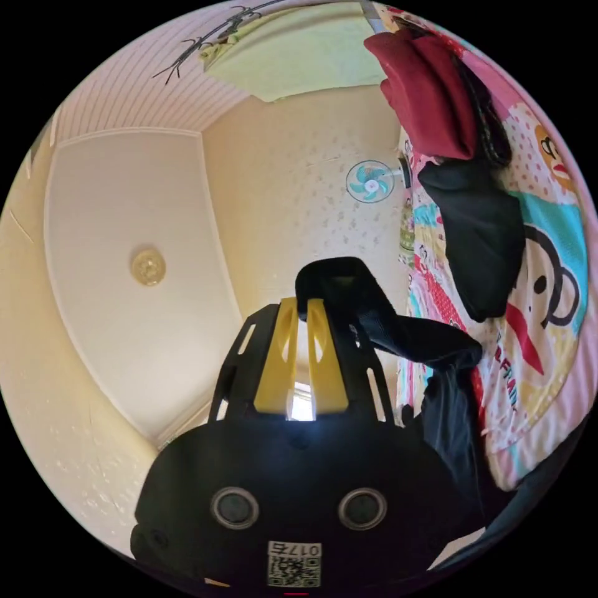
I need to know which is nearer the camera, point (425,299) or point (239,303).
Point (425,299)
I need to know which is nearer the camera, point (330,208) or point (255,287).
Point (330,208)
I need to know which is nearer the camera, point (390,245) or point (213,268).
Point (390,245)
